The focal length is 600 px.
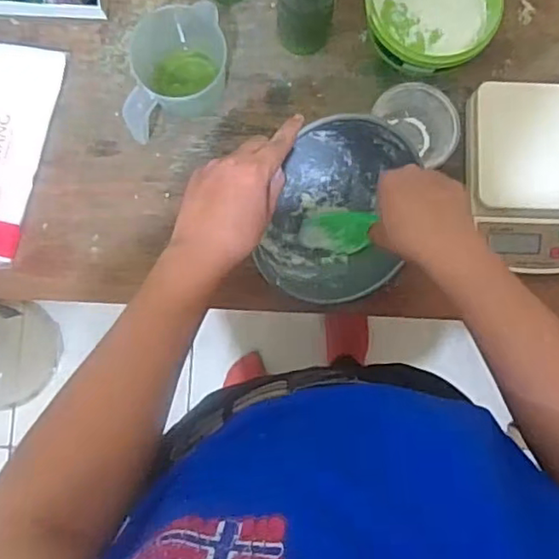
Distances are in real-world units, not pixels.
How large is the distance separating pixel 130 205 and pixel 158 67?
6.67 inches

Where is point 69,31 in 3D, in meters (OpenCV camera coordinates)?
(-0.256, -0.305, 0.734)

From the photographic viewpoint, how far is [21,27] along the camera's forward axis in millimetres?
729

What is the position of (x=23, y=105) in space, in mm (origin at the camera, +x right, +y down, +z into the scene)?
(-300, -206, 713)

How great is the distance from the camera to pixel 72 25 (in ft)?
2.41

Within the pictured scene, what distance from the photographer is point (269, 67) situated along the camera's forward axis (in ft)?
2.42

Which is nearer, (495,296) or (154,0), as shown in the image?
(495,296)

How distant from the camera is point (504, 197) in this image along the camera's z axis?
68.7 centimetres

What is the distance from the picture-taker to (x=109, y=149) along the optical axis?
72.4 cm

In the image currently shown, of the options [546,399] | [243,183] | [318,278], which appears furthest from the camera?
[318,278]

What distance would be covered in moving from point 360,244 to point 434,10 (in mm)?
311

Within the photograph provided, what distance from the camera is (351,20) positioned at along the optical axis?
0.73m

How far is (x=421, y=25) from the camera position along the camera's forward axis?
730mm

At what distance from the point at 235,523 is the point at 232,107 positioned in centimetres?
53.6

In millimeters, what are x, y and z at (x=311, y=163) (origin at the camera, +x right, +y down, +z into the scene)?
(37, -133, 680)

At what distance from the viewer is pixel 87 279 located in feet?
2.37

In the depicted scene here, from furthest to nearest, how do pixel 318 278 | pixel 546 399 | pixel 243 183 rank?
1. pixel 318 278
2. pixel 243 183
3. pixel 546 399

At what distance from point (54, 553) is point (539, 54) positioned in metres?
0.74

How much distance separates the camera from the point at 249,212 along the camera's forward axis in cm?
52.0

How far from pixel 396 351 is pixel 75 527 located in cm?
105.2

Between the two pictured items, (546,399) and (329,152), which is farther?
(329,152)

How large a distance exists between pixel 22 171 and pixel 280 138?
0.35 meters
